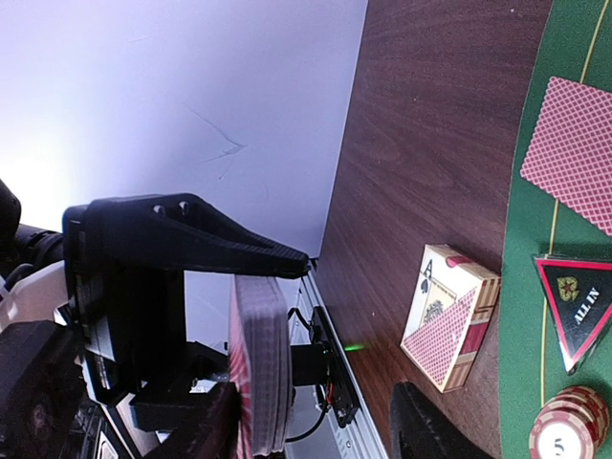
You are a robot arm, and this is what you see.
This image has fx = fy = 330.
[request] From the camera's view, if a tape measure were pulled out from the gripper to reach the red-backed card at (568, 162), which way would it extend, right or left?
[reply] Right
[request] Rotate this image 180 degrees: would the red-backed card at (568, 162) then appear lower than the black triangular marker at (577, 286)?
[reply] Yes
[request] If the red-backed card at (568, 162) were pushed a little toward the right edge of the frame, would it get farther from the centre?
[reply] Yes
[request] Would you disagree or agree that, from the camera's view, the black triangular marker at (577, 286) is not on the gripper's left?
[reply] Agree
